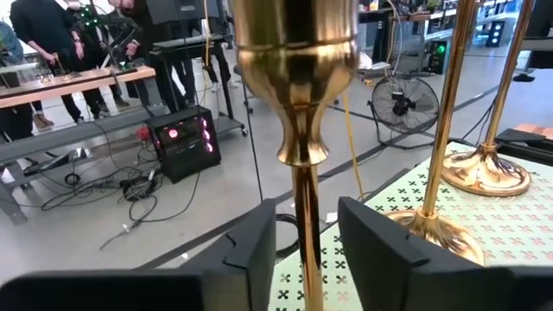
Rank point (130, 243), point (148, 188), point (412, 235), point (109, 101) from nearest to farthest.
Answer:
point (412, 235)
point (130, 243)
point (148, 188)
point (109, 101)

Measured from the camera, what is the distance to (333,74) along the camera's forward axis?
74 millimetres

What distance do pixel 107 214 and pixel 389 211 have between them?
86.86 inches

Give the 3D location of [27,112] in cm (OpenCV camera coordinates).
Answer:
(-194.1, -35.2, 213.3)

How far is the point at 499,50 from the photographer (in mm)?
4701

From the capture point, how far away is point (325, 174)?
83.07 inches

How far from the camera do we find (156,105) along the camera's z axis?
2.301 metres

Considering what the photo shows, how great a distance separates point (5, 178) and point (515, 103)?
457.0 centimetres

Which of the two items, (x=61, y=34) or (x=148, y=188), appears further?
(x=61, y=34)

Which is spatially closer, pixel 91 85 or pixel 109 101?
pixel 91 85

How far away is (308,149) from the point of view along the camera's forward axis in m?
0.084

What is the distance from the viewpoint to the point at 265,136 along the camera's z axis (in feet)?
9.289

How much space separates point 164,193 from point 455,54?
222.7 cm

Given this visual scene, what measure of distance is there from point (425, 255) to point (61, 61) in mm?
3717

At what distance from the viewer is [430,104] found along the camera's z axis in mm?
2112

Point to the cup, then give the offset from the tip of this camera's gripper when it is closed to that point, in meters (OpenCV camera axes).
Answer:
(295, 52), offset (-0.006, -0.046, -0.039)

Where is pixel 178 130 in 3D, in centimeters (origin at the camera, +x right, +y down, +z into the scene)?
(-77.2, -21.2, 214.7)

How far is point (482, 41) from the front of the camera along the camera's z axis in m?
4.943
